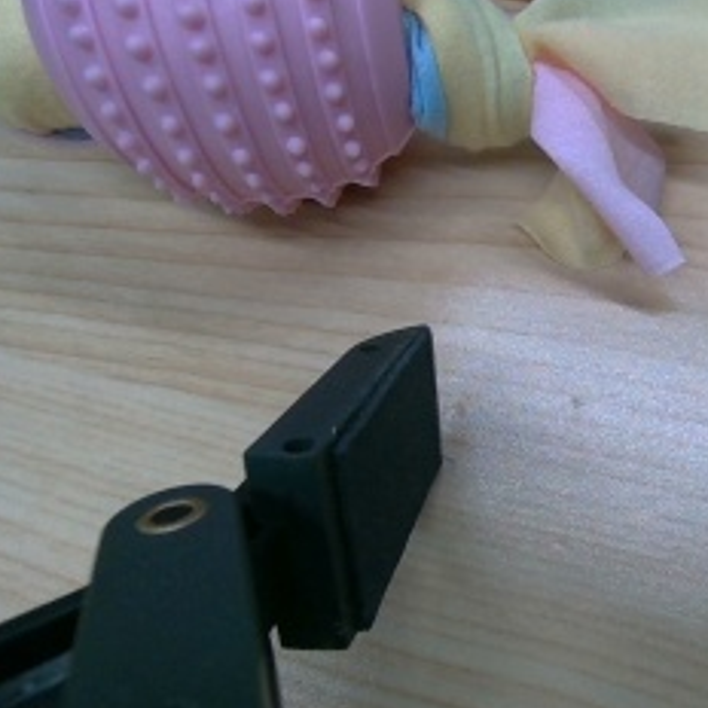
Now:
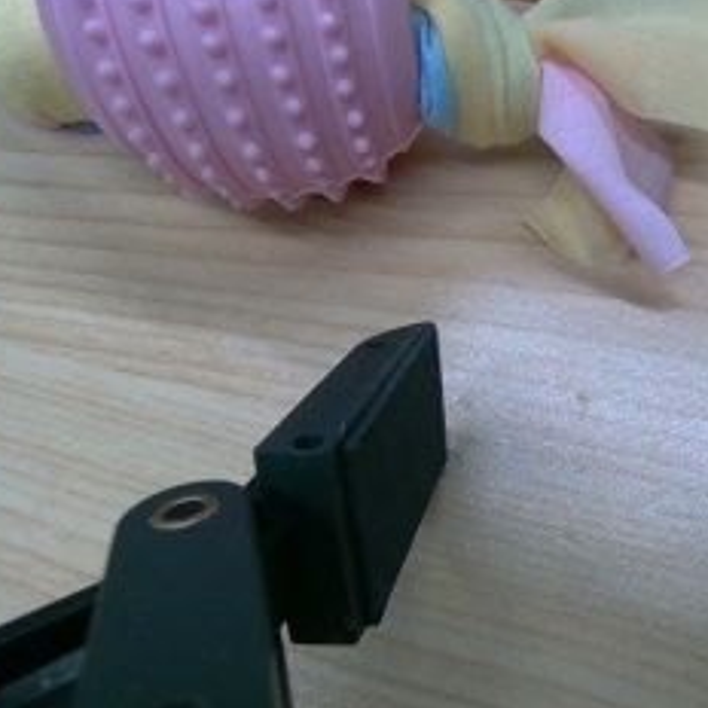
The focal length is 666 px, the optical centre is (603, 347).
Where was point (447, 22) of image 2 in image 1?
[437, 25]
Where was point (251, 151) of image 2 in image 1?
[241, 156]
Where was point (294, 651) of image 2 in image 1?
[286, 658]
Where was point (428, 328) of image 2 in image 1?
[423, 331]
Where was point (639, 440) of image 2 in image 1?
[634, 445]
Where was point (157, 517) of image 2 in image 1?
[144, 521]
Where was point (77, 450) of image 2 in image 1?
[69, 457]
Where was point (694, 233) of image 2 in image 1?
[688, 235]
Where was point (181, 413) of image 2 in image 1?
[174, 420]
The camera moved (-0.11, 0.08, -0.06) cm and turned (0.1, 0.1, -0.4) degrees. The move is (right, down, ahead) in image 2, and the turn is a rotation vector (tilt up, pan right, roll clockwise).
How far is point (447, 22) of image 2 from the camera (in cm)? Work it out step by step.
In image 1: (437, 25)
Lens distortion: small
Without the rotation = (437, 25) rotated by (-0.1, -0.1, 0.4) degrees = (438, 25)
Parallax in x = 438 - 447 = -9 px, too small to triangulate
Depth by eye ≈ 10.3 cm
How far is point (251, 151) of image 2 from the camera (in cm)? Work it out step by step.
In image 1: (241, 156)
Lens distortion: small
Without the rotation = (241, 156) rotated by (-0.1, -0.1, 0.4) degrees = (241, 155)
Parallax in x = 241 - 251 = -10 px
Pixels from centre = 241 - 603 = -362 px
Depth = (focal length × move right - pixels from centre × move ahead) / parallax = (666 × (-0.11) - (-362) × (-0.06)) / (-10) = (-73.26 - 21.72) / (-10) = -94.98 / (-10) = 9.5 cm
